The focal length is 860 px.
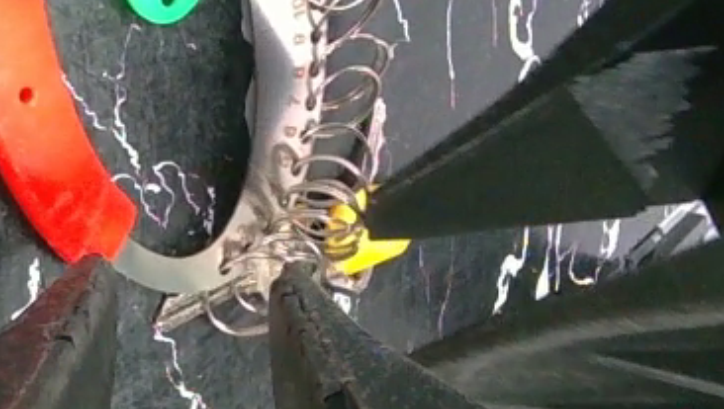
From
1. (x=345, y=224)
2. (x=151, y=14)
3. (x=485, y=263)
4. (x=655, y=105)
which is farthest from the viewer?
(x=485, y=263)

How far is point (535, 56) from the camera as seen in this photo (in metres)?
0.32

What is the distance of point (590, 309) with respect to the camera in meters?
0.16

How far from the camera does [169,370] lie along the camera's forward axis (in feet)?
0.65

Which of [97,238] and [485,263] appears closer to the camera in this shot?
[97,238]

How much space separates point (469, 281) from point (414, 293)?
1.57 inches

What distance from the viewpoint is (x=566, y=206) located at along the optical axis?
203 mm

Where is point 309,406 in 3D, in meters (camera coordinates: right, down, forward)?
(-0.006, 0.022, 0.097)

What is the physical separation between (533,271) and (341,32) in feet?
0.60

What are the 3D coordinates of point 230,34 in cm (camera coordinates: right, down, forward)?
(-2.9, -3.8, 18.7)

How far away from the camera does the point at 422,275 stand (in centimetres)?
29.2

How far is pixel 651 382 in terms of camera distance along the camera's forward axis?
0.17m

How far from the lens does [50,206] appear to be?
0.15 m

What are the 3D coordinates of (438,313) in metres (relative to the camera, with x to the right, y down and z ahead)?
(0.025, 0.038, 0.310)

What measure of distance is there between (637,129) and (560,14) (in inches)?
6.22

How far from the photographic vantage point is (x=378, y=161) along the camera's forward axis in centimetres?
25.2

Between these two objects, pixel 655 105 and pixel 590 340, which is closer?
pixel 590 340

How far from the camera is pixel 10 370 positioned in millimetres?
88

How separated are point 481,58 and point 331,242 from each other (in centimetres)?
10.0

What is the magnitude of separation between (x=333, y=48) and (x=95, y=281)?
0.11 m

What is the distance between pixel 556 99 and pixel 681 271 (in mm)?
43

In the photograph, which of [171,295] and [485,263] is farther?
[485,263]

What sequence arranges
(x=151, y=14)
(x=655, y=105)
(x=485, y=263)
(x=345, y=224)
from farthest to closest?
(x=485, y=263) → (x=345, y=224) → (x=655, y=105) → (x=151, y=14)
